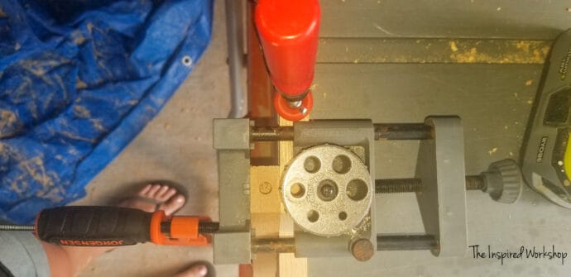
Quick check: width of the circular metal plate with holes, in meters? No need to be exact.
0.05
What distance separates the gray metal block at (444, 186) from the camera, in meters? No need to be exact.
0.34
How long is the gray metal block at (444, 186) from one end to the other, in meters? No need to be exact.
0.08
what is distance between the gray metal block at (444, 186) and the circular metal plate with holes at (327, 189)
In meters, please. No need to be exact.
0.07
